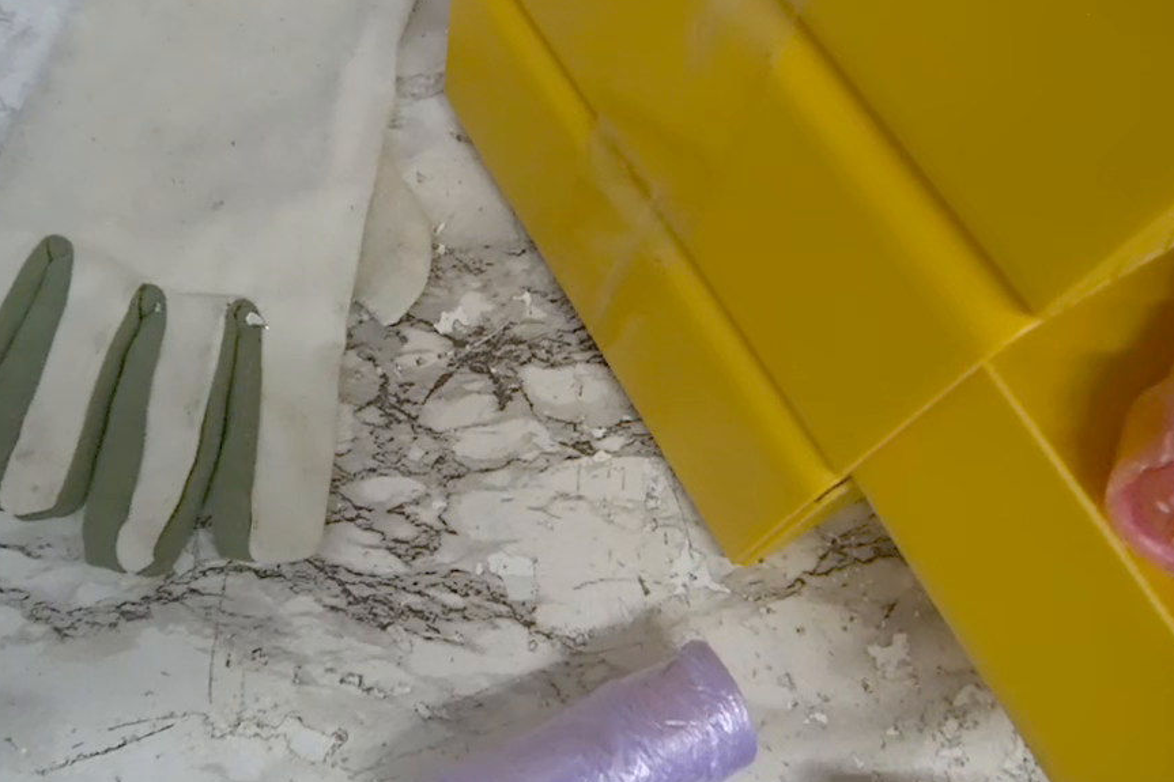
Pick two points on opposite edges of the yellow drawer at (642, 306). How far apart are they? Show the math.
True size ≈ 19.5 cm
Edges: (450, 27), (797, 531)
Size in pixels = √((797 − 450)² + (531 − 27)²) = 612 px
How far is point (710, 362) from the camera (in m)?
0.259
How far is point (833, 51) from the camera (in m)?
0.180
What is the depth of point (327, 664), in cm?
28.1
